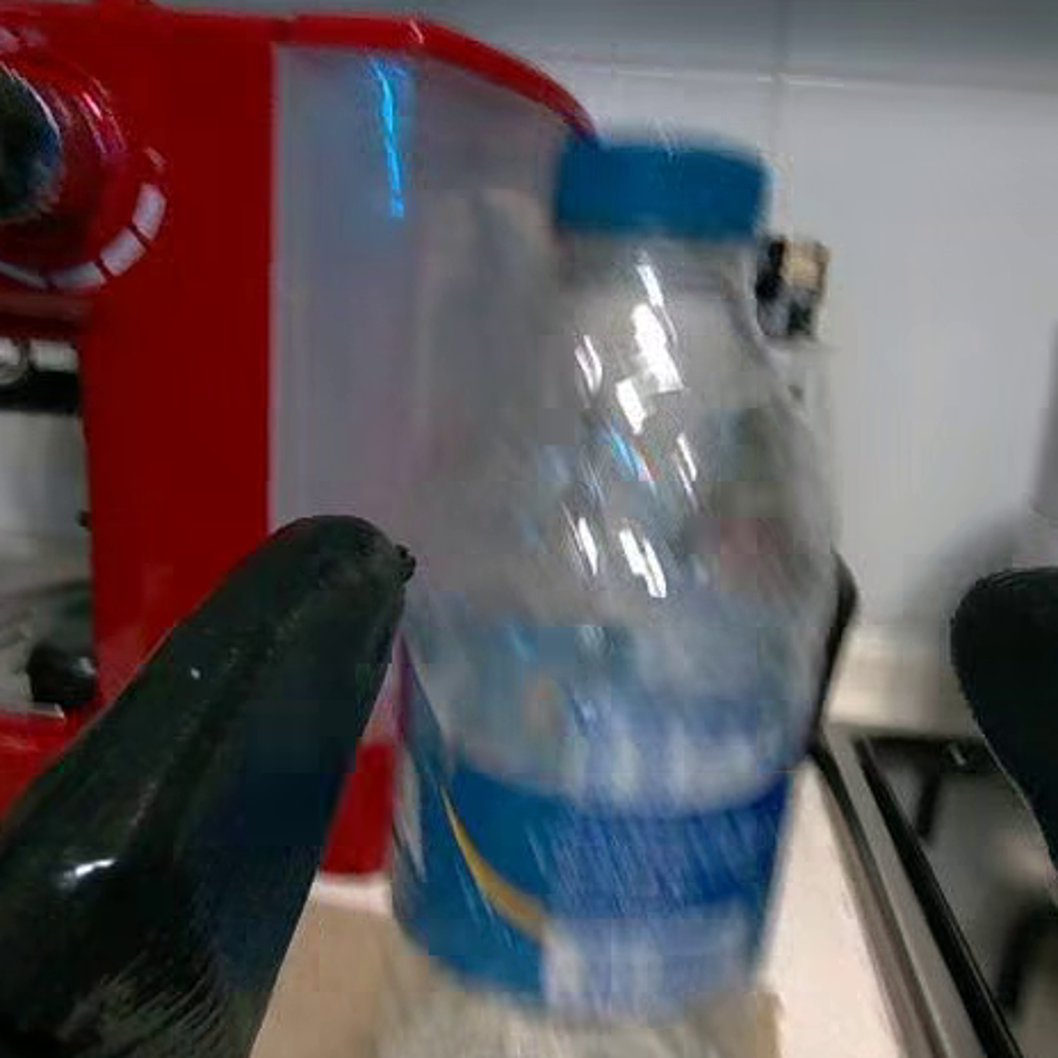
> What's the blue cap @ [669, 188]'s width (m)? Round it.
0.01 m
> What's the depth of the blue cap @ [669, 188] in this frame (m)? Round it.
0.11 m
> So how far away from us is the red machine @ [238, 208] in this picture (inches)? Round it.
10 in
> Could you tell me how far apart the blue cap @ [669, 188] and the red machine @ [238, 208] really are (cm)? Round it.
19 cm
